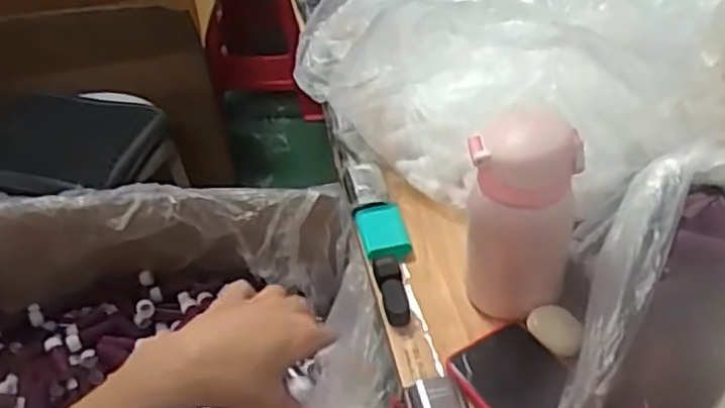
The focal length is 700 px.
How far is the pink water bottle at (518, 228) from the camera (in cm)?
53.4
